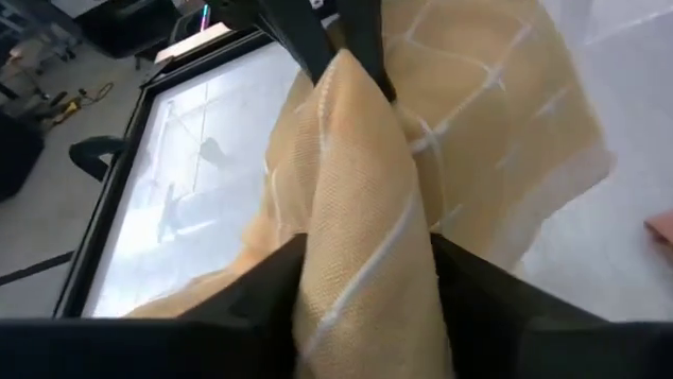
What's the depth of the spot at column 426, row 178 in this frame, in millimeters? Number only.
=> 110
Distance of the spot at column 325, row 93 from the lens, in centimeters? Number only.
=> 8.8
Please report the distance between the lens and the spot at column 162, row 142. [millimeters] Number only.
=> 498
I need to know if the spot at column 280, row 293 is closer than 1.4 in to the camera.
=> no
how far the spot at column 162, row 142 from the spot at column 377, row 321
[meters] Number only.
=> 0.508
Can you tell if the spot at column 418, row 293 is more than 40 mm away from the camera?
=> yes
